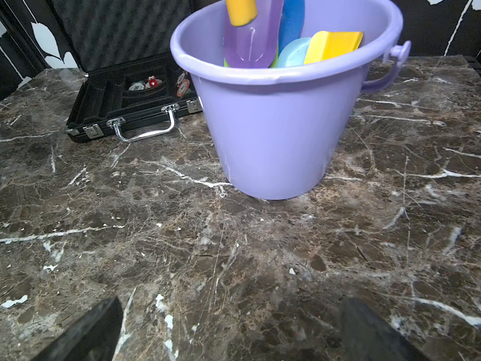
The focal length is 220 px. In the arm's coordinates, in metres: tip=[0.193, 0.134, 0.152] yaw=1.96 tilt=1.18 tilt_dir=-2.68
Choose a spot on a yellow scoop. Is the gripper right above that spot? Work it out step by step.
Yellow scoop: pixel (333, 46)
Where the gripper would land: (253, 351)
Offset right in the picture ≈ 0.117 m
Offset up in the picture ≈ 0.255 m
Picture right, in the arm's axes = (cos(yaw), sin(yaw)) = (cos(1.96), sin(1.96)) = (-0.379, 0.925)
Picture up, in the arm's axes = (-sin(yaw), cos(yaw)) = (-0.925, -0.379)
Move = offset right × picture right + offset up × picture up = 0.117 × (-0.379, 0.925) + 0.255 × (-0.925, -0.379) = (-0.280, 0.012) m
Target = tip + move = (0.193, 0.134) + (-0.280, 0.012) = (-0.087, 0.146) m
Length of the move = √((-0.280)² + 0.012²) = 0.280 m
Lined up (within 0.02 m)? 0.280 ≥ 0.02, so no
